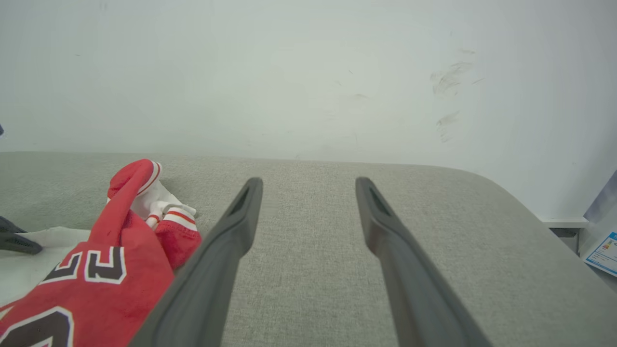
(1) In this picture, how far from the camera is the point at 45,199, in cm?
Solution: Around 29.1 centimetres.
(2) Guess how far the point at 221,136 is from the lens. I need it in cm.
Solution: Close to 60.3 centimetres.
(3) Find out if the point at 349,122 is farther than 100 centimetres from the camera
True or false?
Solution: false
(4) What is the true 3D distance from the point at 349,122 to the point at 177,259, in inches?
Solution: Estimated: 18.2 inches.
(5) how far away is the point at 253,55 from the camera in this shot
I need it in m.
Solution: Close to 0.503 metres.
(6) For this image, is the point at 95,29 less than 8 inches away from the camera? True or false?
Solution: false
